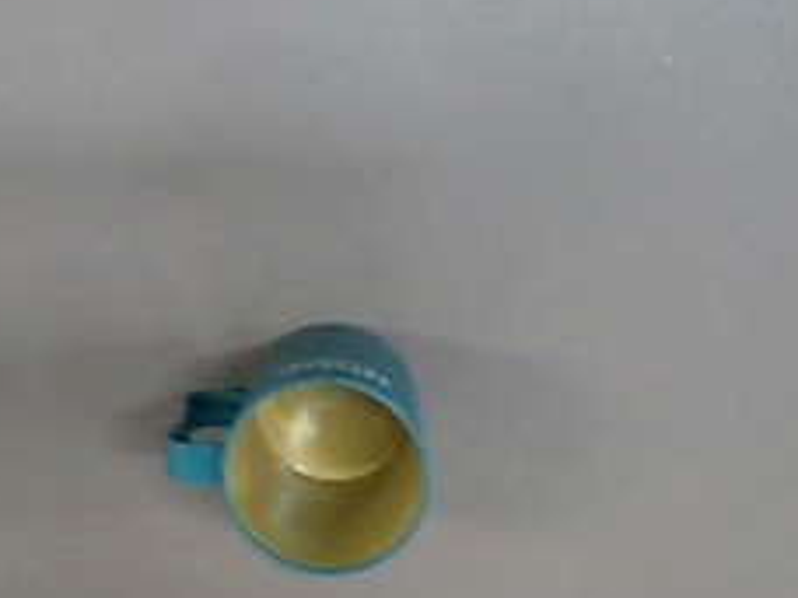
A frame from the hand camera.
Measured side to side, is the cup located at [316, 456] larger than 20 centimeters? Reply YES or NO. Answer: NO.
